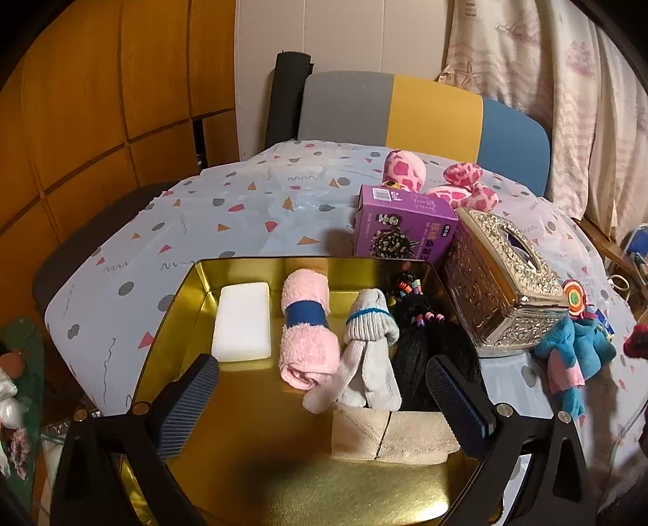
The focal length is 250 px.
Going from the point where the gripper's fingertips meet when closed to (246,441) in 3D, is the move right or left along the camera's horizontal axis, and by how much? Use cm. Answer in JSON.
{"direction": "left", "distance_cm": 6.1}

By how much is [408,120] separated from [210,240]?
835mm

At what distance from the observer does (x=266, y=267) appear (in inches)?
10.64

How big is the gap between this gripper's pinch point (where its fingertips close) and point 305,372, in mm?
77

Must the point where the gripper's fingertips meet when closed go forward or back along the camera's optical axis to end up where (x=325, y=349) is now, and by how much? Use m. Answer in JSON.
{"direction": "forward", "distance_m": 0.066}

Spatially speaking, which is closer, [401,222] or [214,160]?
[401,222]

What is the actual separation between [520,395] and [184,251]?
1.655 ft

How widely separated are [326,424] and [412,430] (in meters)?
0.071

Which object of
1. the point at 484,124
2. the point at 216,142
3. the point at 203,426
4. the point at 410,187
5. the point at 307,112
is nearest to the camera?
the point at 203,426

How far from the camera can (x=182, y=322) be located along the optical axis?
0.228m

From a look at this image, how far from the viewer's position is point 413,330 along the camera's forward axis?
216mm

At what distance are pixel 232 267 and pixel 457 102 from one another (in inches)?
39.10

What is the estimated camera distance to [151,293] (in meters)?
0.289

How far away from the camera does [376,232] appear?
272 mm

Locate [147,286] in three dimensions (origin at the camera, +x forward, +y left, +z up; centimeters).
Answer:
(29.8, 25.3, -0.7)

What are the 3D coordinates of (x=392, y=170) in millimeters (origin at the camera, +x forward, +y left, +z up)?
(337, -106, 167)

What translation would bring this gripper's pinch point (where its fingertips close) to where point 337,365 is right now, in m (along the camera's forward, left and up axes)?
(0.063, -0.013, -0.033)

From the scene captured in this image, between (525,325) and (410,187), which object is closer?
(525,325)

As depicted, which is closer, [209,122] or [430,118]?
[430,118]

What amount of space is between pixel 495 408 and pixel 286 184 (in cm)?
53.4

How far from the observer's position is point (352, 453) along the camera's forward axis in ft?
0.489

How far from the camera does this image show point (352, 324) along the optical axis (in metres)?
0.215

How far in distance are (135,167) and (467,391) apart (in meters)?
1.050

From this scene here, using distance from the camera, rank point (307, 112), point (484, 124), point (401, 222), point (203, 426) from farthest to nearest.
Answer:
point (307, 112), point (484, 124), point (401, 222), point (203, 426)

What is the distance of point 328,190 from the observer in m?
0.496

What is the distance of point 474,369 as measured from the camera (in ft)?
0.531

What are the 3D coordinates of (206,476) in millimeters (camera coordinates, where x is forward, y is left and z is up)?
(139, 93, -157)
